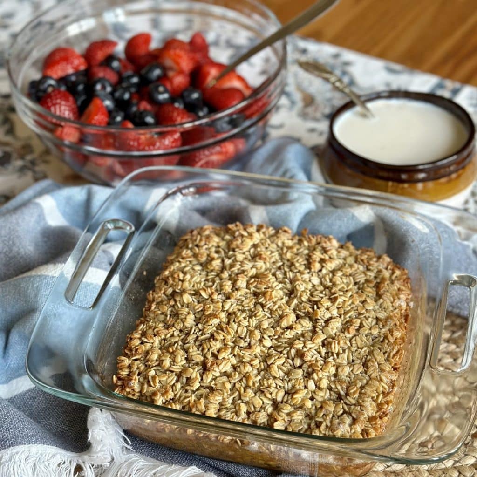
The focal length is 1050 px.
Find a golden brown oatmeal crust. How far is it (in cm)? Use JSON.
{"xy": [271, 330], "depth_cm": 65.6}
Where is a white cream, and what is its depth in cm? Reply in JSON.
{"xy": [400, 132], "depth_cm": 81.5}
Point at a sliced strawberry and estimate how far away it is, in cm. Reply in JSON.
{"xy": [210, 156], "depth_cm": 81.4}
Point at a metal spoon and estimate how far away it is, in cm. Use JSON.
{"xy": [336, 83], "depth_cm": 83.4}
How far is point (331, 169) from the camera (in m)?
0.805
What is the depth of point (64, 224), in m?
0.791
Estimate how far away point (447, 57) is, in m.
0.975
